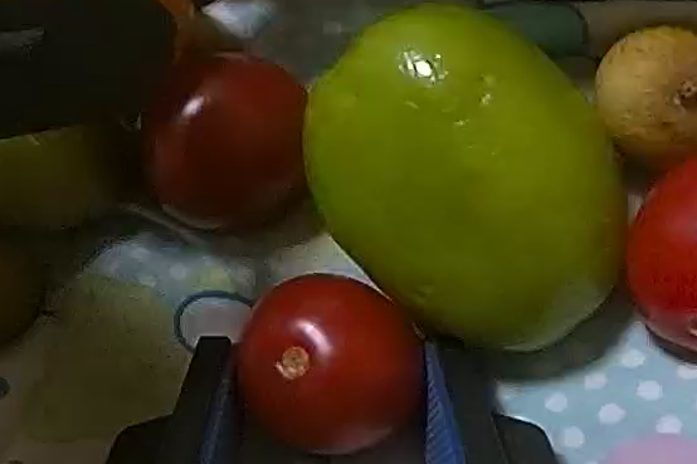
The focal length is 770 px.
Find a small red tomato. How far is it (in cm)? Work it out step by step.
Position in the image: (330, 364)
Opposite edges: (238, 365), (423, 365)
Apparent span = 423 - 238 = 185 px
Physical span: about 2.7 cm
Depth = focal length * physical span / apparent span = 770 * 2.7 / 185 = 11.2 cm
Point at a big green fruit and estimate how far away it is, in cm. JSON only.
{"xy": [462, 172], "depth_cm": 9.9}
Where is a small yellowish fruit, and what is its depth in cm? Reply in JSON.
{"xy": [667, 98], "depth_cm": 10.6}
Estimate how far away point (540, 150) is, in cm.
9.8
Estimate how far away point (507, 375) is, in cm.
11.4
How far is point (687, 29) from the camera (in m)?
0.113
